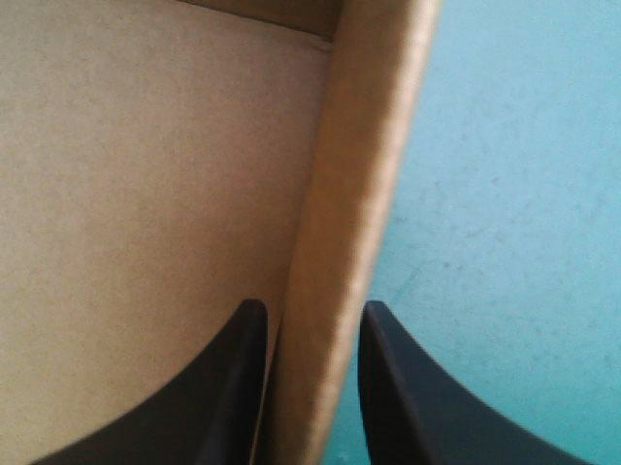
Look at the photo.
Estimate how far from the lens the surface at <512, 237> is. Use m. Maybe 0.189 m.
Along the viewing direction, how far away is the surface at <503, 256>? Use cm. Estimated at 19.0 cm.
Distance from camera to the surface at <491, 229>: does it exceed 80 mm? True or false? true
